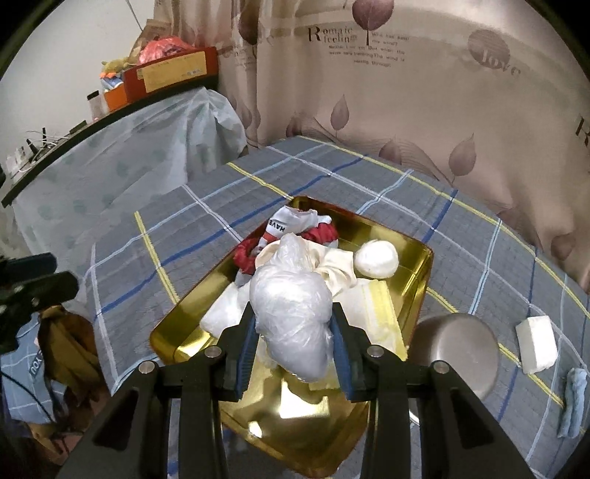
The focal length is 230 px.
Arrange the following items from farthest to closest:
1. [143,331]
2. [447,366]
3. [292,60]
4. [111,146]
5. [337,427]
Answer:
[111,146]
[292,60]
[143,331]
[337,427]
[447,366]

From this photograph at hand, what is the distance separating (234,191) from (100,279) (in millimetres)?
269

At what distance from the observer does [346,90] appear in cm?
40.8

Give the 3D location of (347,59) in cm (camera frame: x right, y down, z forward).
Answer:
(11.5, -40.6, 34.9)

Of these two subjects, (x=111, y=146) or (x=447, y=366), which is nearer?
(x=447, y=366)

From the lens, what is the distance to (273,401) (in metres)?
0.161

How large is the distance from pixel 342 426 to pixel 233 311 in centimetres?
14.3

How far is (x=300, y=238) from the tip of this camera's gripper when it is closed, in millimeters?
43

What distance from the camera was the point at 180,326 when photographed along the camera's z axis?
0.603 ft

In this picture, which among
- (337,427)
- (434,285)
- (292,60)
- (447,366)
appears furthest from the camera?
(292,60)

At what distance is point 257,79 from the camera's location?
0.425 metres

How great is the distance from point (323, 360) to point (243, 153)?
87.4 centimetres

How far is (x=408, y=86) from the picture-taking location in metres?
0.308

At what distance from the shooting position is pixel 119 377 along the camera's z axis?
0.154 metres

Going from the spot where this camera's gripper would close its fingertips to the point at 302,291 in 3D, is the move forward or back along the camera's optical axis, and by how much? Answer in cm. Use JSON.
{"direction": "back", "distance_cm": 2.7}

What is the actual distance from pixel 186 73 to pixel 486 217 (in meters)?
0.953

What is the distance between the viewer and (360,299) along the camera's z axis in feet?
0.482

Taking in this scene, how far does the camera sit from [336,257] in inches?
8.02

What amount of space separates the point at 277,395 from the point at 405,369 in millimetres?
136

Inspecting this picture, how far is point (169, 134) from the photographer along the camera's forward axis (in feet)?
2.107

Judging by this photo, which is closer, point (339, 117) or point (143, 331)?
point (143, 331)

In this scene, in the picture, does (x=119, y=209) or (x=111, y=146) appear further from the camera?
(x=119, y=209)

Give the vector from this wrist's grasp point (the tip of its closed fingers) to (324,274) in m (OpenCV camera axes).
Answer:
(0.023, -0.017, 0.046)

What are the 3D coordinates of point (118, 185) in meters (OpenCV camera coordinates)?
(-0.610, -0.223, 0.596)

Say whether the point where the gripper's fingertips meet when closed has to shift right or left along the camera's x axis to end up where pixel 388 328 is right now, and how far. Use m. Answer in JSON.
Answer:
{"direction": "right", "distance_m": 0.059}

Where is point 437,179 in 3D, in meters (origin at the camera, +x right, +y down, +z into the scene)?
(0.297, -0.144, 0.383)

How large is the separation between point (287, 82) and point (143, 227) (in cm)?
46.5
